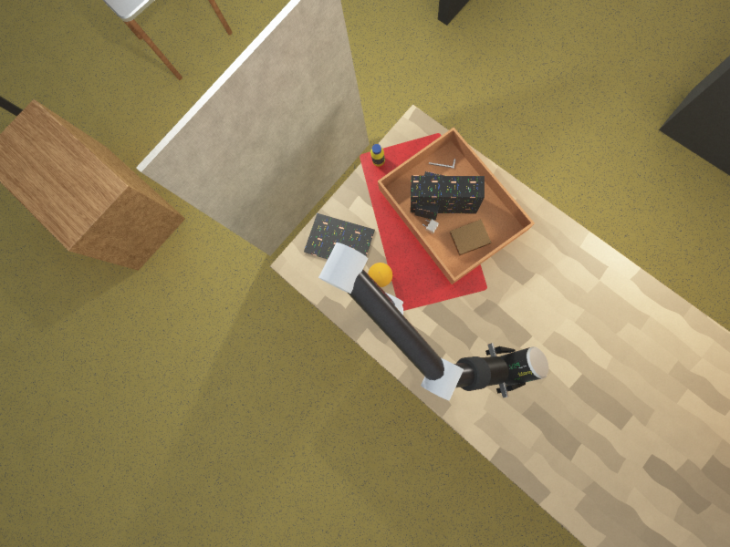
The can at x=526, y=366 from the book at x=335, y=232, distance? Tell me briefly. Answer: It's about 0.7 m.
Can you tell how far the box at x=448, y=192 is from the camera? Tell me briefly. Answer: I'd say 1.2 m.
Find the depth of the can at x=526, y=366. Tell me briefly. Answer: Approximately 0.9 m.
